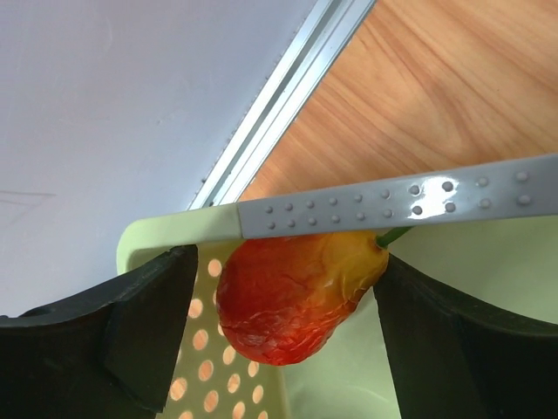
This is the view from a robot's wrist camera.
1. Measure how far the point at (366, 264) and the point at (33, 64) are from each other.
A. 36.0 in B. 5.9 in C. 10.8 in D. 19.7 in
B.
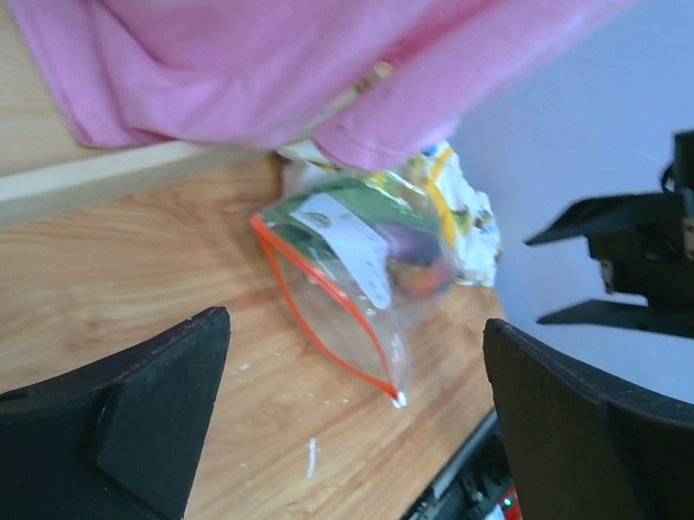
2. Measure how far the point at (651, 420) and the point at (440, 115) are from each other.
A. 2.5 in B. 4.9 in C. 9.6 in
C.
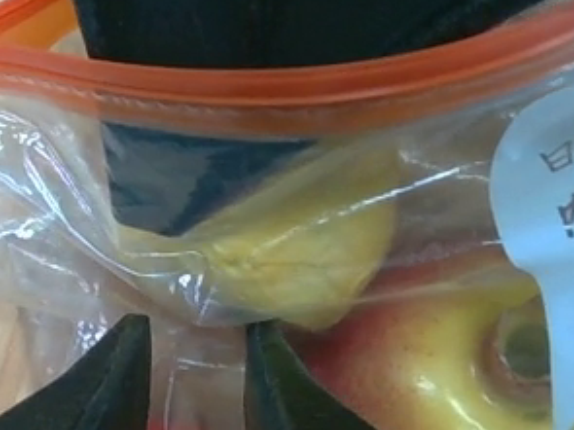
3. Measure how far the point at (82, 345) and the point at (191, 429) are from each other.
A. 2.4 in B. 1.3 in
B.
